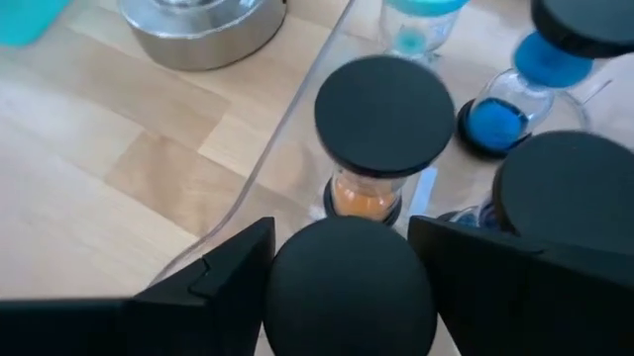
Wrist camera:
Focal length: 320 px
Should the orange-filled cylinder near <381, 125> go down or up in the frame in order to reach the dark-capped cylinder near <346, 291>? down
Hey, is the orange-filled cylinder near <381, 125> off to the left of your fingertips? no
